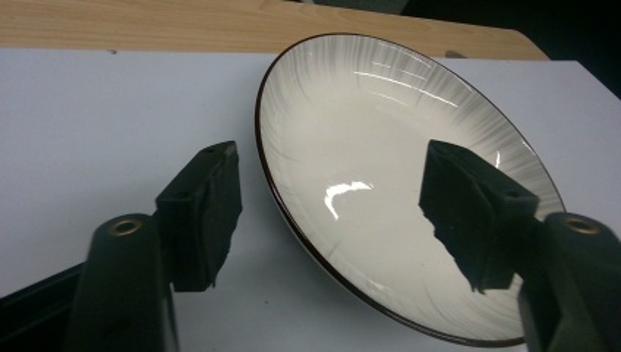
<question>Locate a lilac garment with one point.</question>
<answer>No lilac garment in view, so I can't say.</answer>
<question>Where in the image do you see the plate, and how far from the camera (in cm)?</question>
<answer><381, 182>, 18.6 cm</answer>
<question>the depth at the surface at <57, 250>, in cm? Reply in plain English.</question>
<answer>The depth is 10.9 cm.</answer>
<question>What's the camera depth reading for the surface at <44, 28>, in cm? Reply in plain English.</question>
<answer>I'd estimate 18.3 cm.</answer>
